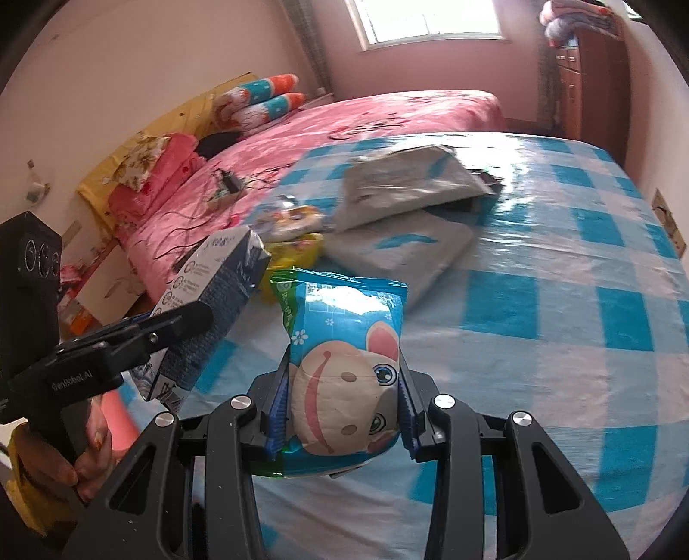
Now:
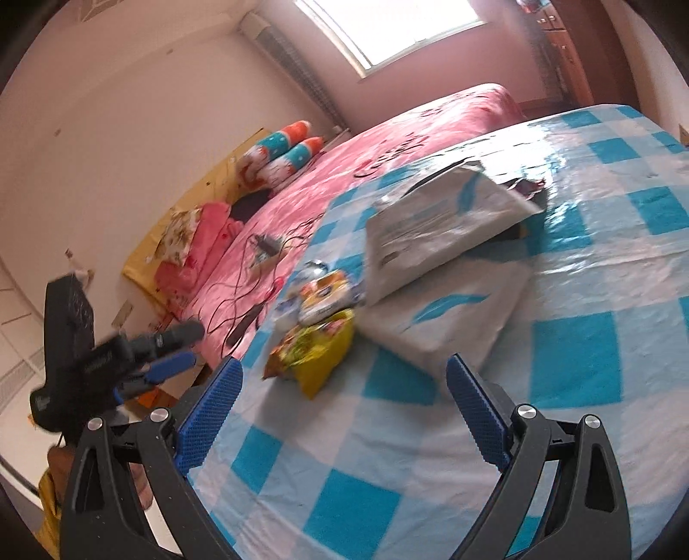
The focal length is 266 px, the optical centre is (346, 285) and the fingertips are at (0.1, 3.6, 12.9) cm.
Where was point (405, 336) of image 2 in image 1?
[366, 256]
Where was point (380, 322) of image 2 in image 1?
[344, 246]
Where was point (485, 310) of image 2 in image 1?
[433, 251]
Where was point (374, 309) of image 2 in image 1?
[340, 236]
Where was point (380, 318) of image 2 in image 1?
[344, 243]
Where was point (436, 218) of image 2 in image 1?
[407, 178]
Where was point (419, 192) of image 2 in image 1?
[397, 157]
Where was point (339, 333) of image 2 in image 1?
[307, 250]
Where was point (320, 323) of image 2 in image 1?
[291, 240]
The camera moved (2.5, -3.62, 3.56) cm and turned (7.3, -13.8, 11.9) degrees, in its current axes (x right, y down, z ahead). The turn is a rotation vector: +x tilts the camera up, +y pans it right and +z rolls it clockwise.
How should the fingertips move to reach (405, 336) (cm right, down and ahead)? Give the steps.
Match in image 1: (366, 256)
Lens distortion: small
Without the rotation = (366, 256) rotated by (-7.3, 13.8, -11.9) degrees = (429, 279)
Parallax in y = 279 - 336 = -57 px
Pixels from centre = 279 - 285 = -6 px
Depth = (focal length * move down - pixels from centre * move ahead) / parallax = (266 * (-3.62) - (-6) * 3.56) / (-57) = (-962.92 - (-21.36)) / (-57) = -941.56 / (-57) = 16.5 cm
Right of the camera = (x - centre x) * depth / focal length = (405 - 346) * 16.5 / 266 = 3.7 cm
Down from the camera = (y - centre y) * depth / focal length = (336 - 285) * 16.5 / 266 = 3.2 cm
From the fingertips = (right, down, depth) - fingertips = (3.7, 3.2, 16.5) - (0.1, 3.6, 12.9) = (3.6, -0.4, 3.6) cm
Between the fingers? no
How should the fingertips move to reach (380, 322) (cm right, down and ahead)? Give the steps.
Match in image 1: (344, 246)
Lens distortion: small
Without the rotation = (344, 246) rotated by (-7.3, 13.8, -11.9) degrees = (404, 274)
Parallax in y = 274 - 322 = -48 px
Pixels from centre = 274 - 285 = -11 px
Depth = (focal length * move down - pixels from centre * move ahead) / parallax = (266 * (-3.62) - (-11) * 3.56) / (-48) = (-962.92 - (-39.16)) / (-48) = -923.76 / (-48) = 19.2 cm
Right of the camera = (x - centre x) * depth / focal length = (380 - 346) * 19.2 / 266 = 2.5 cm
Down from the camera = (y - centre y) * depth / focal length = (322 - 285) * 19.2 / 266 = 2.7 cm
From the fingertips = (right, down, depth) - fingertips = (2.5, 2.7, 19.2) - (0.1, 3.6, 12.9) = (2.4, -0.9, 6.3) cm
Between the fingers? no
